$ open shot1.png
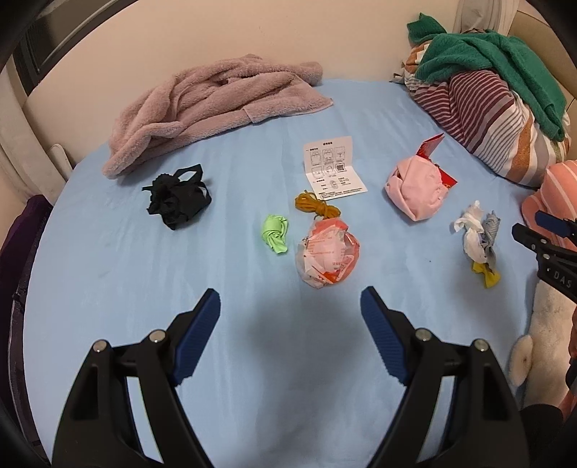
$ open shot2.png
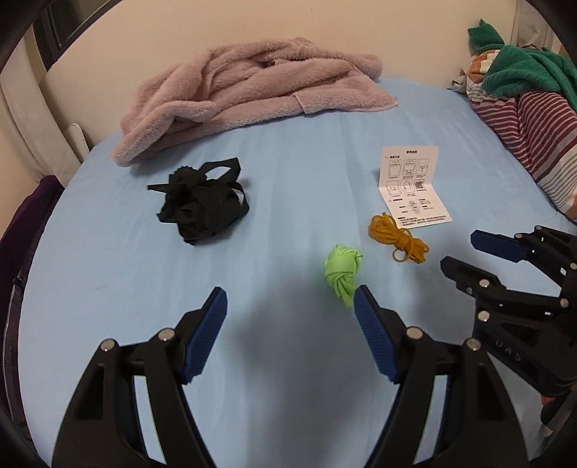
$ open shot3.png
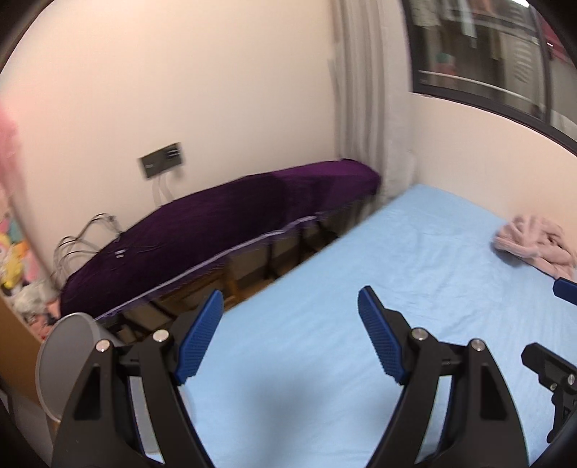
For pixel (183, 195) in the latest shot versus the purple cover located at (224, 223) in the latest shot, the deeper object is pixel (183, 195) in the latest shot.
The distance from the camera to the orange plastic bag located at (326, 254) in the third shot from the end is 0.237 meters.
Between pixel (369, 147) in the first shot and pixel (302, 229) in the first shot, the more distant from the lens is pixel (369, 147) in the first shot.
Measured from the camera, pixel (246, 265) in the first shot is 0.296 meters away.
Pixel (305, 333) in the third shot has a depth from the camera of 0.497 meters.
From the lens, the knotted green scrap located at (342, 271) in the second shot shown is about 0.188 meters away.
